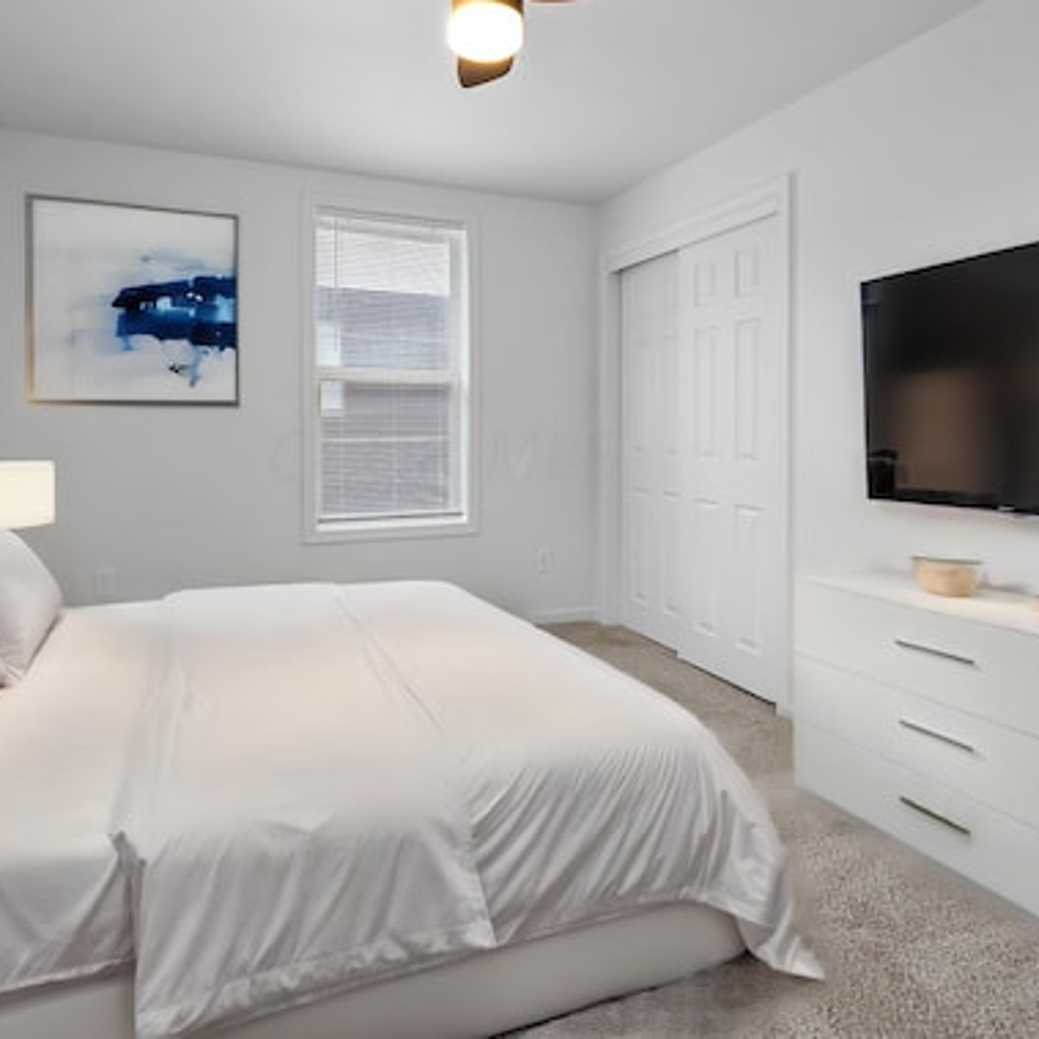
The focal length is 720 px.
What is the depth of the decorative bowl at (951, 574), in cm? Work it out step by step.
Edge pixels: (913, 575), (982, 580)
Physical size ≈ 20.2 cm
Apparent size = sqrt((982 - 913)^2 + (580 - 575)^2) = 69 px
Depth = focal length * physical size / apparent size = 720 * 20.2 / 69 = 210.8 cm
